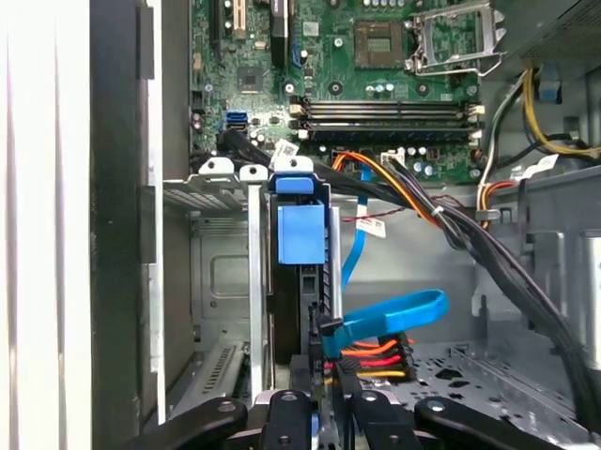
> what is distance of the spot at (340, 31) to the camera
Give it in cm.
It's 31.4 cm away.
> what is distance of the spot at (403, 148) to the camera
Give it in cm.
It's 30.3 cm away.
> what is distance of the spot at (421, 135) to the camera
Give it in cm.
It's 29.6 cm away.
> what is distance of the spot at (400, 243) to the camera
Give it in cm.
It's 33.0 cm away.
